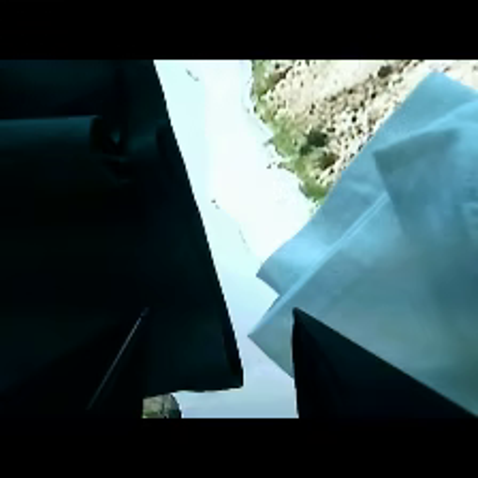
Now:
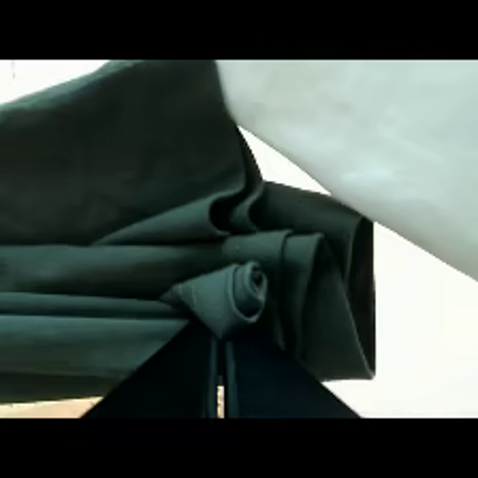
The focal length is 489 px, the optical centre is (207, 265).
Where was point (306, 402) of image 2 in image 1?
on the gripper
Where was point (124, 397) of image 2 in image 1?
on the gripper
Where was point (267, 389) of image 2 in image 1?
on the gripper
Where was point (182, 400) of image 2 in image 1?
on the gripper
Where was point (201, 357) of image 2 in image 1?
on the gripper
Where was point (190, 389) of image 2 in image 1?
on the gripper
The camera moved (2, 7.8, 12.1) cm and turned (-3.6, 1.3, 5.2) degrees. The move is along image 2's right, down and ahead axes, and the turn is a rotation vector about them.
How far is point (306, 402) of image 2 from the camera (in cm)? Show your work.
Same point in image 1: it moves with the camera, so can't triangulate
Depth by eye ≈ 10.2 cm
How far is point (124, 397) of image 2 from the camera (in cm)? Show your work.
Same point in image 1: it moves with the camera, so can't triangulate
Depth by eye ≈ 10.4 cm
